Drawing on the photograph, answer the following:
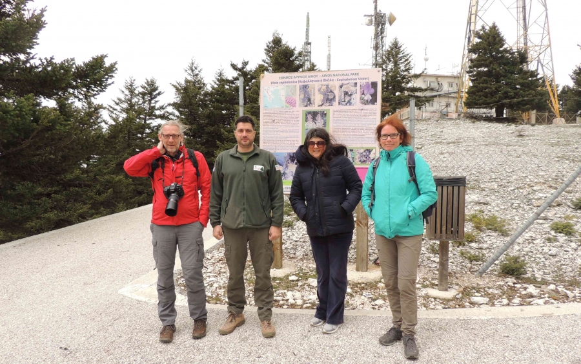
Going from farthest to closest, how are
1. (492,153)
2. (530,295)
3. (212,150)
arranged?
1. (212,150)
2. (492,153)
3. (530,295)

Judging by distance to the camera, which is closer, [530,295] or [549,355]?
[549,355]

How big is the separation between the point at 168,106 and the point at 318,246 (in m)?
30.9

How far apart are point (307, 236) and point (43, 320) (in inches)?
166

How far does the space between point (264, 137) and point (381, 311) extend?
2.65 meters

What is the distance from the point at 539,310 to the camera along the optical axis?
11.4 feet

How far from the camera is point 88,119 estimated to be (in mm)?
9383

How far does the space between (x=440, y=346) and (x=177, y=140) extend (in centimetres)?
287

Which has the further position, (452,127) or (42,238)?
(452,127)

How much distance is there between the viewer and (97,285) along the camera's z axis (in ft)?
15.0

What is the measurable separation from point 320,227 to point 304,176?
495 millimetres

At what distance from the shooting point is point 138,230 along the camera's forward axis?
25.8 feet

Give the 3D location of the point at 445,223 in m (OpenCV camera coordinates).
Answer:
(1.73, 0.46, 3.92)

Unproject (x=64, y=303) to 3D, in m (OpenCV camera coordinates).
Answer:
(-2.57, 1.38, 3.99)

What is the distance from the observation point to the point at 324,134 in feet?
10.6

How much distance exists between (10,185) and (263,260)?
963 centimetres

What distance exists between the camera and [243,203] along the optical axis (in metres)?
3.16

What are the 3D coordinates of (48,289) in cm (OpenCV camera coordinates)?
(-308, 136, 446)

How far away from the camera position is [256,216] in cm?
317

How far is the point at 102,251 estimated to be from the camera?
6199 millimetres

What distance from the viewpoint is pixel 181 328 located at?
3.31 m

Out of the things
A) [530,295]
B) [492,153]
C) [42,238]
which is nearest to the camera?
[530,295]

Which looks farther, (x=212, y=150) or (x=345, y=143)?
(x=212, y=150)
